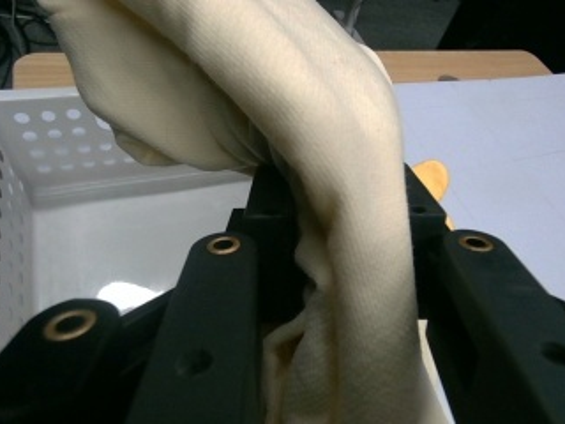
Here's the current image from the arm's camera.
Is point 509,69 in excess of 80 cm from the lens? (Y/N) N
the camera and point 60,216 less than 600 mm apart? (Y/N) Y
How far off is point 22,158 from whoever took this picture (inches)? Roughly 11.0 in
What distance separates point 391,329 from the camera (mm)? Roughly 73 mm
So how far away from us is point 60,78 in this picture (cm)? Roughly 40.7 cm
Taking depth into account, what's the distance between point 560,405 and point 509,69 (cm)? Roughly 71.1 cm
